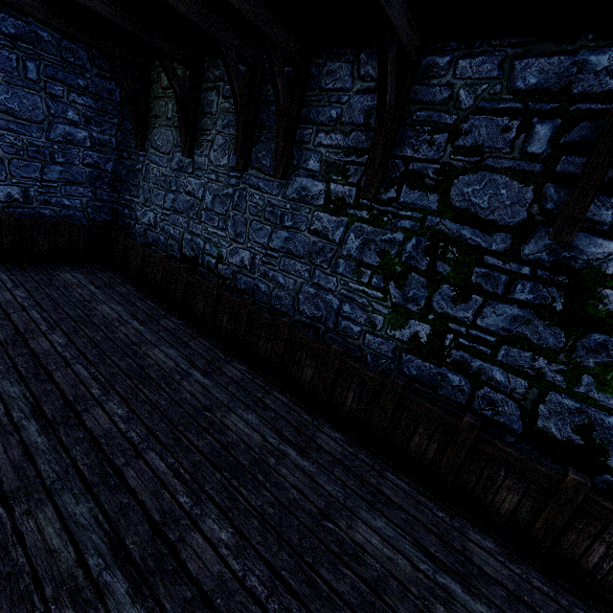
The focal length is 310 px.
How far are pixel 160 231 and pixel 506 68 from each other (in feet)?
23.5

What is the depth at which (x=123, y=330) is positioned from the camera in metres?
5.50

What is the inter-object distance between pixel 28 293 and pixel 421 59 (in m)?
7.62

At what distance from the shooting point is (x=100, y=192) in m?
8.04

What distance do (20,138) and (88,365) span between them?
19.0 feet

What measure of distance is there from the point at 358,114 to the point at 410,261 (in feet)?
7.24

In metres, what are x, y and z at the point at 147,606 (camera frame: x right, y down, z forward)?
(-1.12, 2.12, 2.16)

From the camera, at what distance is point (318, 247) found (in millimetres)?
4918

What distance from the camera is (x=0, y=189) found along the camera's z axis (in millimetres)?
6621

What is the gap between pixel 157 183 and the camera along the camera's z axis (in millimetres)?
7391

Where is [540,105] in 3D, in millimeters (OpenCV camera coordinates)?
(2416, -2070, 3162)

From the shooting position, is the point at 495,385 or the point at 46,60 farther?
the point at 46,60

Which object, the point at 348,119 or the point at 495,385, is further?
the point at 348,119

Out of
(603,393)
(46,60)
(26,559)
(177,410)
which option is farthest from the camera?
(46,60)

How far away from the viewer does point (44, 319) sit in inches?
205

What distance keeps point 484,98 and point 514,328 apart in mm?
2610

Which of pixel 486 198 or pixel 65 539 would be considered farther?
pixel 486 198

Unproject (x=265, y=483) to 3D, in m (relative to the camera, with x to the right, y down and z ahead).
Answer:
(-0.44, 1.92, 3.33)

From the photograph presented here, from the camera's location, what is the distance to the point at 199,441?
3.63 m

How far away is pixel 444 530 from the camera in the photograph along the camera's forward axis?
3.34m

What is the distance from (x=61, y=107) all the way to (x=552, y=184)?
9414mm

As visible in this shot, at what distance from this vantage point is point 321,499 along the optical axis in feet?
10.9

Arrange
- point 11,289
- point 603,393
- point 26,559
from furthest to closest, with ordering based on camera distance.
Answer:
1. point 11,289
2. point 603,393
3. point 26,559
